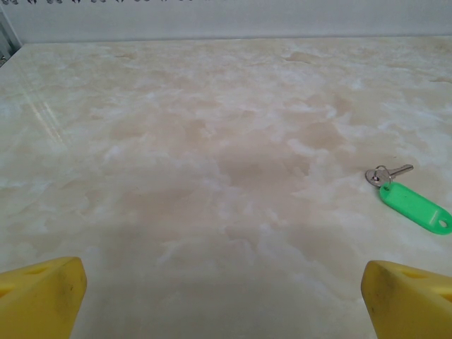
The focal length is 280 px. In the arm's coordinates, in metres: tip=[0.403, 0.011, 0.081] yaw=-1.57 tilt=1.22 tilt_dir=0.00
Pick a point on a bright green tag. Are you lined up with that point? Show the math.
Bright green tag: at (424, 212)
Where the gripper would land if lowered straight down: (220, 329)
Offset right in the image ≈ 0.136 m
Offset up in the image ≈ 0.069 m
Image right, in the arm's axes = (cos(yaw), sin(yaw)) = (cos(-1.57), sin(-1.57)) = (0.001, -1.000)
Image up, in the arm's axes = (-sin(yaw), cos(yaw)) = (1.000, 0.001)
Move = offset right × image right + offset up × image up = 0.136 × (0.001, -1.000) + 0.069 × (1.000, 0.001) = (0.069, -0.136) m
Target = tip + move = (0.403, 0.011) + (0.069, -0.136) = (0.472, -0.125) m
Distance to move = √(0.069² + (-0.136)²) = 0.153 m
Lined up (within 0.02 m)? 0.153 ≥ 0.02, so no
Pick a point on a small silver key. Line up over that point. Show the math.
Small silver key: at (377, 176)
Where the gripper would land if lowered straight down: (220, 329)
Offset right in the image ≈ 0.118 m
Offset up in the image ≈ 0.103 m
Image right, in the arm's axes = (cos(yaw), sin(yaw)) = (cos(-1.57), sin(-1.57)) = (0.001, -1.000)
Image up, in the arm's axes = (-sin(yaw), cos(yaw)) = (1.000, 0.001)
Move = offset right × image right + offset up × image up = 0.118 × (0.001, -1.000) + 0.103 × (1.000, 0.001) = (0.103, -0.118) m
Target = tip + move = (0.403, 0.011) + (0.103, -0.118) = (0.506, -0.107) m
Distance to move = √(0.103² + (-0.118)²) = 0.157 m
Lined up before the move (within 0.02 m)? 0.157 ≥ 0.02, so no
